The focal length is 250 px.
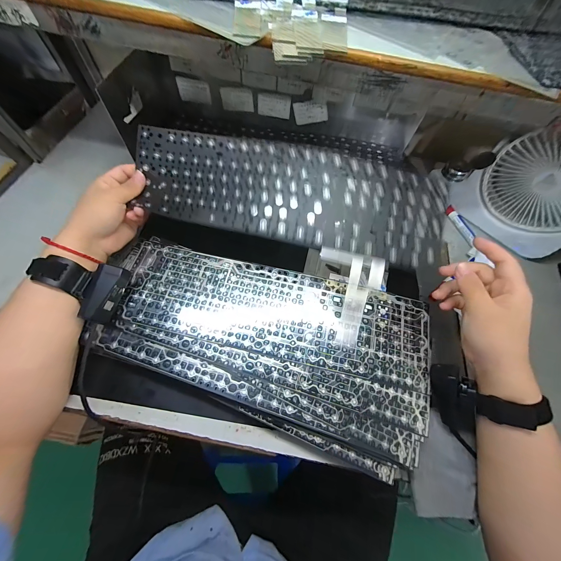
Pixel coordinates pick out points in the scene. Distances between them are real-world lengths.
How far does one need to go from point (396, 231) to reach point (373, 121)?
0.978 ft

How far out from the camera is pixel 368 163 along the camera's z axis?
0.315 metres

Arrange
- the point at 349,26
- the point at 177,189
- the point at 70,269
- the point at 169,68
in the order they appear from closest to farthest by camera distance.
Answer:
the point at 349,26, the point at 70,269, the point at 177,189, the point at 169,68

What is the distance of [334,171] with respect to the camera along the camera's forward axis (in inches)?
12.27

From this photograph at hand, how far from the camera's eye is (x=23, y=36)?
545 millimetres

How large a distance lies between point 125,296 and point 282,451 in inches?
11.13

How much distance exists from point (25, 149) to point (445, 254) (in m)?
0.816

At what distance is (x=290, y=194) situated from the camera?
12.20 inches

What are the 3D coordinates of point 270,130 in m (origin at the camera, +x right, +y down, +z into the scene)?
(-0.020, -0.297, 0.487)

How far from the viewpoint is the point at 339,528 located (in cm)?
46.3

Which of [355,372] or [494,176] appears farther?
[494,176]

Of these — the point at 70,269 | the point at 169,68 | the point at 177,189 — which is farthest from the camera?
the point at 169,68

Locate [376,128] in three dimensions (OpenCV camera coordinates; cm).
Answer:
(18.8, -29.7, 48.1)

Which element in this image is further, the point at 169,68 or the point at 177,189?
the point at 169,68

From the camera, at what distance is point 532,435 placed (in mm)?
250

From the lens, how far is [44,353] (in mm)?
266

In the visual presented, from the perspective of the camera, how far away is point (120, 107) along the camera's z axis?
0.364 metres

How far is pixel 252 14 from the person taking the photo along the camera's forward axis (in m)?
0.256

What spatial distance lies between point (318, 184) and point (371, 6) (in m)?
0.201

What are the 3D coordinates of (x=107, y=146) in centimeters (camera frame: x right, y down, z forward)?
(-36.7, -28.4, 52.2)

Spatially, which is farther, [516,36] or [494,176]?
[494,176]

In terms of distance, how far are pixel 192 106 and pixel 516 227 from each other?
0.654 metres

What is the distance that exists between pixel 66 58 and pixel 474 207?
0.879 meters
